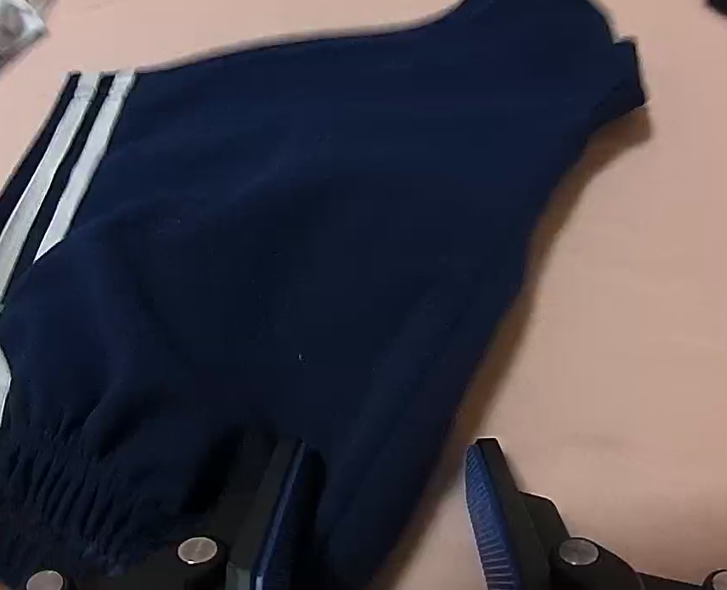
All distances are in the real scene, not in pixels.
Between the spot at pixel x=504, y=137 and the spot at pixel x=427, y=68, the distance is 5 centimeters.
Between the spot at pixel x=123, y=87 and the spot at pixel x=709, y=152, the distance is 26 centimeters.
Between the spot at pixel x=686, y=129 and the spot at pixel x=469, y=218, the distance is 10 centimeters.
